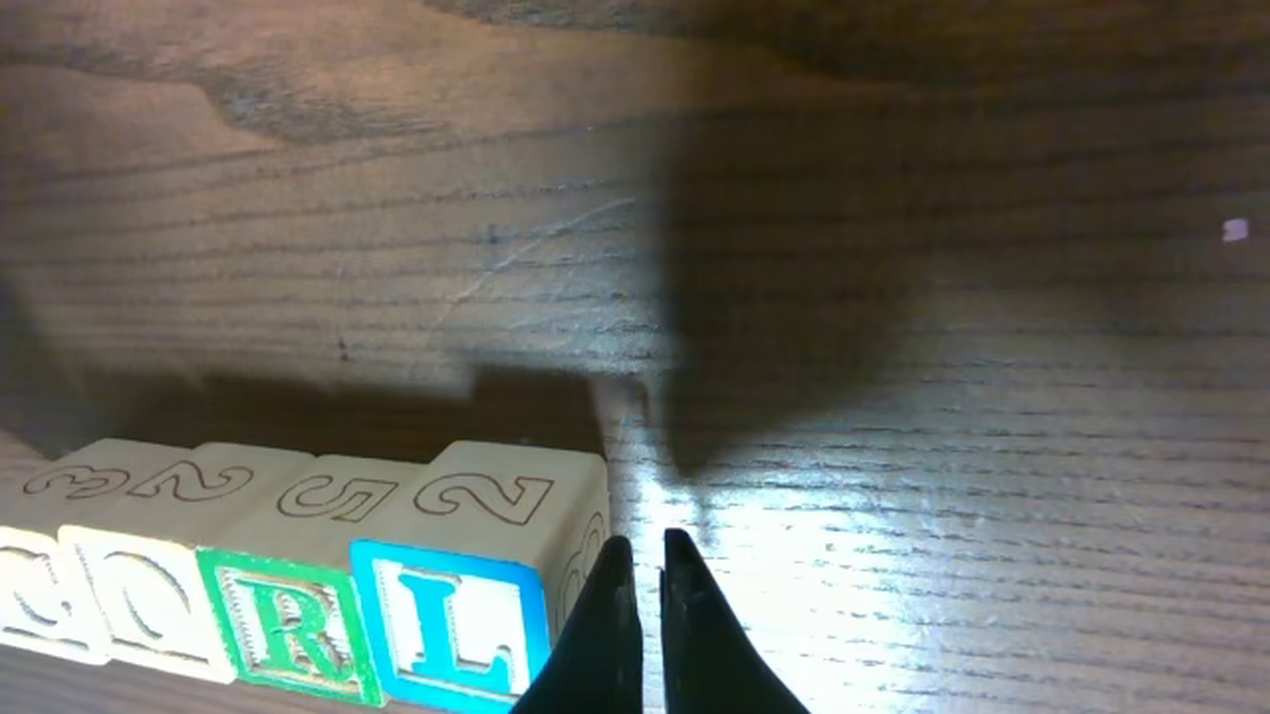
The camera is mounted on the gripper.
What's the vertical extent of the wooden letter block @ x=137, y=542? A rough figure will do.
3 cm
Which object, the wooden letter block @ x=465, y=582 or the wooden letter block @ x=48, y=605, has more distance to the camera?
The wooden letter block @ x=48, y=605
